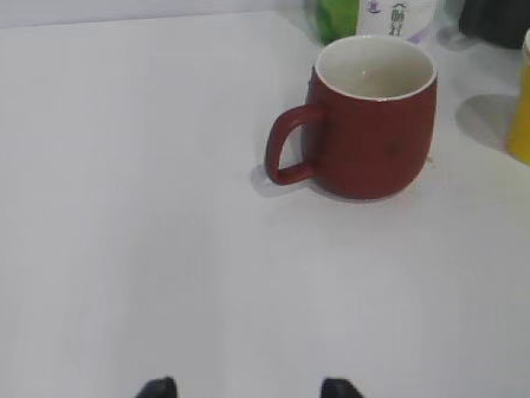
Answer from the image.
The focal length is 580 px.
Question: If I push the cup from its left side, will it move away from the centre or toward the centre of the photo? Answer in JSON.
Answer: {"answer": "away from the centre"}

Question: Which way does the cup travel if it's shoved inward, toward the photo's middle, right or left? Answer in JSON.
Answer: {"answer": "left"}

